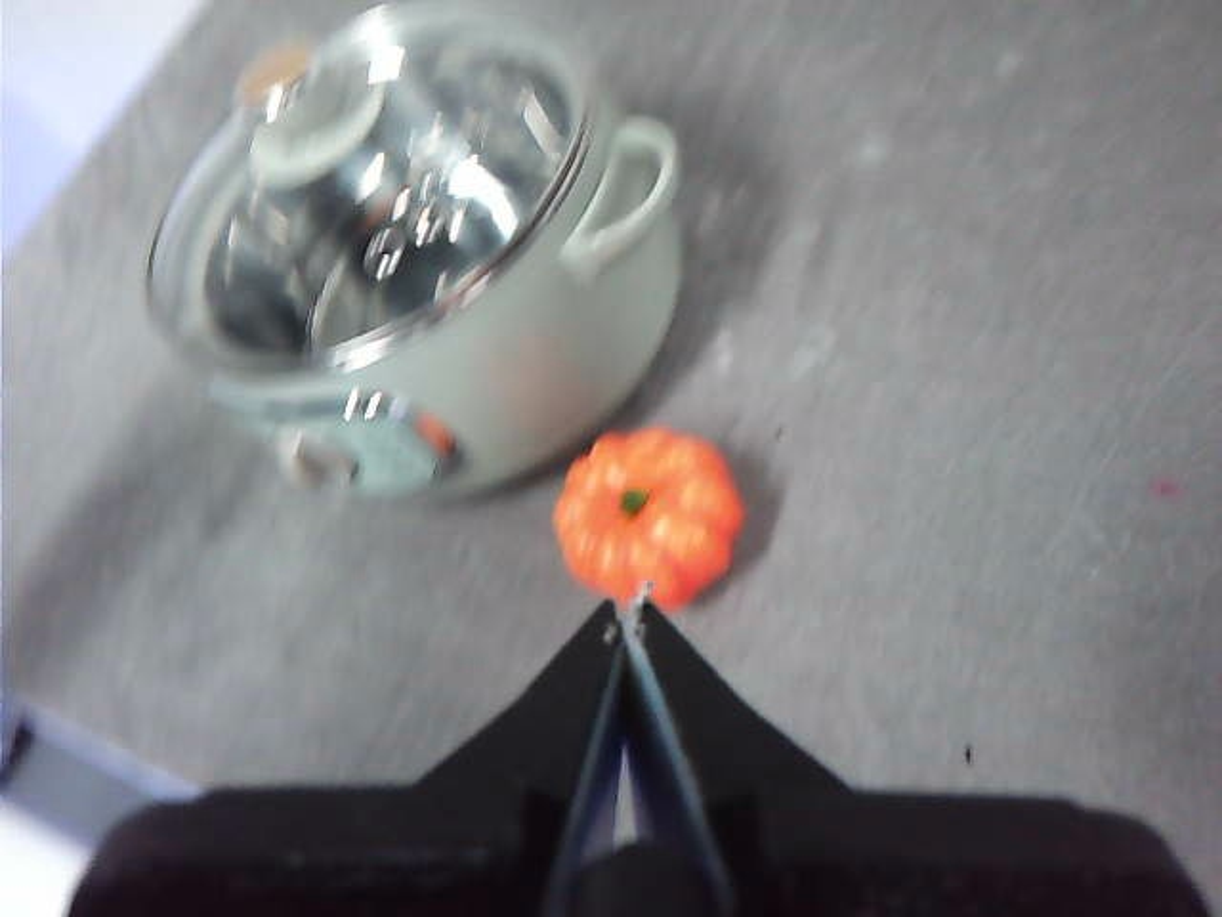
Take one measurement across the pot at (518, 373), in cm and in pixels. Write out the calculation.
Real size ≈ 21.1 cm
Edges: (237, 98), (612, 413)
Apparent size = √((612 − 237)² + (413 − 98)²) = 490 px
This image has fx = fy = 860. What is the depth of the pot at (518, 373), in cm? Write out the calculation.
Distance from the camera = focal length × real size ÷ apparent size = 860 × 21.1 ÷ 490 = 37.0 cm
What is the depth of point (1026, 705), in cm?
32.4
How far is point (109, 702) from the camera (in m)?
0.48
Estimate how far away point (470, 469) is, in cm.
41.2
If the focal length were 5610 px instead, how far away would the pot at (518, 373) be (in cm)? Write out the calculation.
Distance from the camera = focal length × real size ÷ apparent size = 5610 × 21.1 ÷ 490 = 241.6 cm
